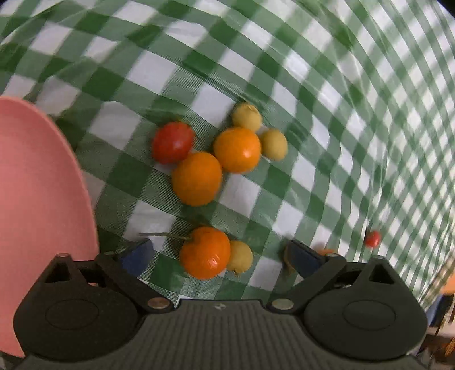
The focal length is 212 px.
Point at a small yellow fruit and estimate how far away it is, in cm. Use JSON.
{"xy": [240, 255], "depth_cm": 16.7}
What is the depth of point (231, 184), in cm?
19.2
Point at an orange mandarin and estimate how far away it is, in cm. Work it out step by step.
Position in the image: (205, 253)
Endpoints: (188, 273), (225, 234)
Size in the image = sqrt((225 - 188)^2 + (273 - 234)^2) = 54 px
Actual size: about 4.0 cm
Distance from the camera = focal length * actual size / size in the image = 212 * 4.0 / 54 = 15.7 cm
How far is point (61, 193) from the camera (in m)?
0.11
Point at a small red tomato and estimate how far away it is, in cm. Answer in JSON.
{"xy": [372, 238], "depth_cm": 28.5}
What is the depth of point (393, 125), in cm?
27.1
